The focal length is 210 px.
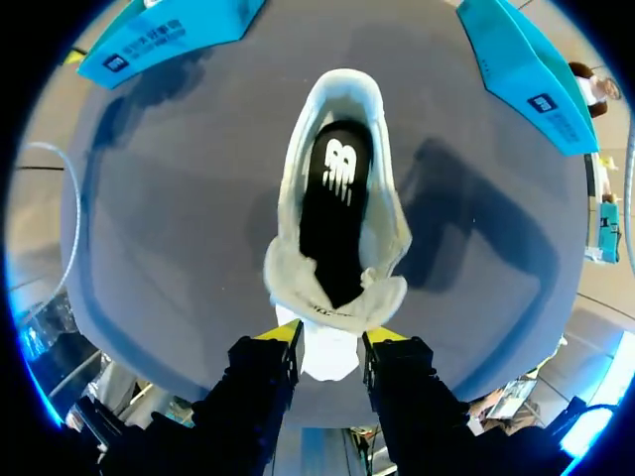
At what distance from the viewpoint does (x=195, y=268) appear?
222mm

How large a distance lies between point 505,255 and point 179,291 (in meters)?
0.50

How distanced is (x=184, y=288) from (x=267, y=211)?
15.8 cm

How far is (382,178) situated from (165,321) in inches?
13.70

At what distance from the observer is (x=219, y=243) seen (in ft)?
0.72

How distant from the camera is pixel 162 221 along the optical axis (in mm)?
209

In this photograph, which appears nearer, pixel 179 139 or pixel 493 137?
pixel 179 139

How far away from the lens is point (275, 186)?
21.7cm

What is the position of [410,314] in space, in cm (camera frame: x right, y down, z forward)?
(10.4, 9.4, 25.2)

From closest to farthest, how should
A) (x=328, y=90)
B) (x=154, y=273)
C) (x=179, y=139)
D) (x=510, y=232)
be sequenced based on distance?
(x=328, y=90) → (x=179, y=139) → (x=154, y=273) → (x=510, y=232)

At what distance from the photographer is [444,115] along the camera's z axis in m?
0.22

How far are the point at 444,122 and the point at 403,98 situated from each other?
0.06m

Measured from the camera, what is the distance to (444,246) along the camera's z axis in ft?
0.80

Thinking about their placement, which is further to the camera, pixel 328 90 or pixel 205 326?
pixel 205 326

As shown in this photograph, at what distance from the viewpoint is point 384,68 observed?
0.662 feet

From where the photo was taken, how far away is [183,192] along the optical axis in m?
0.21

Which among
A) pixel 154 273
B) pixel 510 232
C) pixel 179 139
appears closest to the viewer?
pixel 179 139

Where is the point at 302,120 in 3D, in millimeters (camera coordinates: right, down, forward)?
(-21, -89, 131)

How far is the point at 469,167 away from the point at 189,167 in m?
0.37

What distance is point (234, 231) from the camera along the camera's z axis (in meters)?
0.22

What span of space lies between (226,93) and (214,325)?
12.13 inches

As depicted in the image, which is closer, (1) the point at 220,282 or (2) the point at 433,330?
(1) the point at 220,282

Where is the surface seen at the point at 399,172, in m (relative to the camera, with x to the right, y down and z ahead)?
(0.079, -0.084, 0.225)
